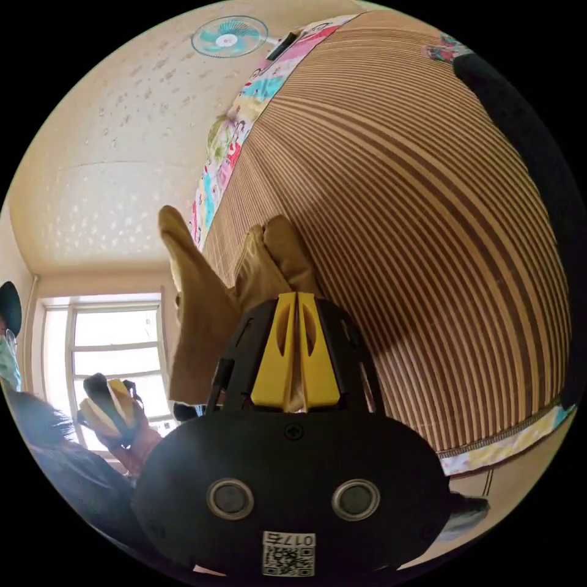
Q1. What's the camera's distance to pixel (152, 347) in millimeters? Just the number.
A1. 1467

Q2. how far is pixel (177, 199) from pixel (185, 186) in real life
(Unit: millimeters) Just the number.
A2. 135

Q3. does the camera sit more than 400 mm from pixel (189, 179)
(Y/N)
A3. Y

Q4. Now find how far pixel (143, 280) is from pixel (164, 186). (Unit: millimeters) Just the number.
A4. 1145

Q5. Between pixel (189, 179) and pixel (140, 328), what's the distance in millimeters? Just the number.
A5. 1645

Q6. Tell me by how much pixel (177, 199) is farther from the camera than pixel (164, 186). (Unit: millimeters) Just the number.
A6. 146

